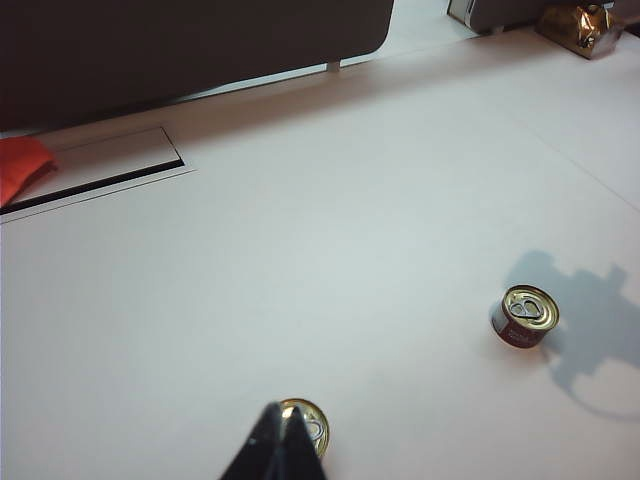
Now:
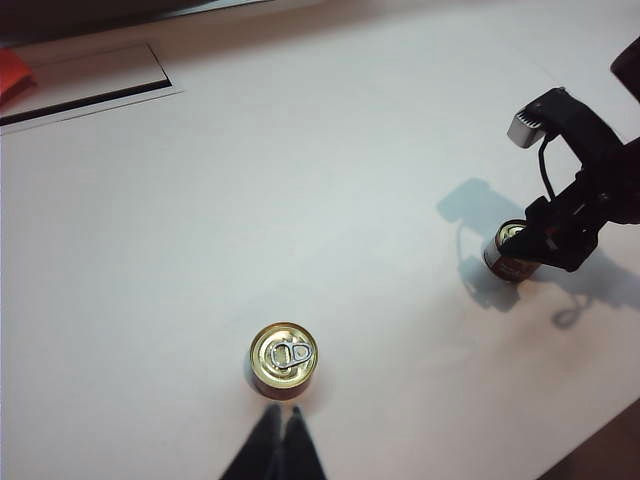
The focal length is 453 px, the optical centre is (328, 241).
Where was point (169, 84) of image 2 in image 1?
[182, 164]
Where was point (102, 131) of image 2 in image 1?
[118, 211]
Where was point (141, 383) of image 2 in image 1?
[150, 465]
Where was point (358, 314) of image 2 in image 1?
[368, 386]
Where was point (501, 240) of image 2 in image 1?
[508, 306]
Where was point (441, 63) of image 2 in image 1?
[438, 134]
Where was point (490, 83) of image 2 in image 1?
[486, 151]
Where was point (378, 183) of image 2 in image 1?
[382, 251]
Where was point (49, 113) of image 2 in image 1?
[68, 195]
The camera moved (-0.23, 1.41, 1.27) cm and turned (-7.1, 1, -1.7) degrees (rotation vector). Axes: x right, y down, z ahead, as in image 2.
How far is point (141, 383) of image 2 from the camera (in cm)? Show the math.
Same point in image 1: (150, 465)
Lens distortion: small
Without the rotation = (150, 465) rotated by (7.1, -1, 1.7) degrees = (145, 395)
Disparity in y = 395 - 383 = 12 px
Pixels from centre = 395 - 241 = 154 px
Depth = (focal length · move down - pixels from centre · move ahead) / disparity = (453 · 1.41 - 154 · 1.27) / 12 = (638.73 - 195.58) / 12 = 443.15 / 12 = 36.9 cm
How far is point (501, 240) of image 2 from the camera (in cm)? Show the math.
Same point in image 1: (508, 306)
Lens distortion: small
Without the rotation = (508, 306) rotated by (7.1, -1, 1.7) degrees = (496, 254)
Disparity in y = 254 - 240 = 14 px
Pixels from centre = 254 - 241 = 13 px
Depth = (focal length · move down - pixels from centre · move ahead) / disparity = (453 · 1.41 - 13 · 1.27) / 14 = (638.73 - 16.51) / 14 = 622.22 / 14 = 44.4 cm
